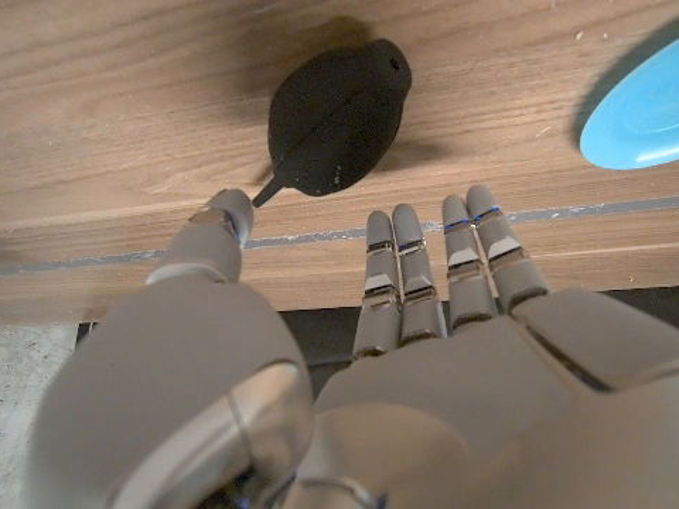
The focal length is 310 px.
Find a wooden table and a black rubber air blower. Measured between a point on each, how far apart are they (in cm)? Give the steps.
Wooden table: at (65, 85), depth ~ 15.3 cm
Black rubber air blower: at (335, 112), depth ~ 12.1 cm
Offset in the image plane ~ 13.8 cm
Depth offset = 15.3 - 12.1 = 3.2 cm
Total distance = sqrt(offset in the image plane**2 + depth offset**2) = sqrt(13.8**2 + 3.2**2) = 14.2 cm
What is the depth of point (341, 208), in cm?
25.9
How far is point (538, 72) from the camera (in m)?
0.15
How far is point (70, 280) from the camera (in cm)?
40.2
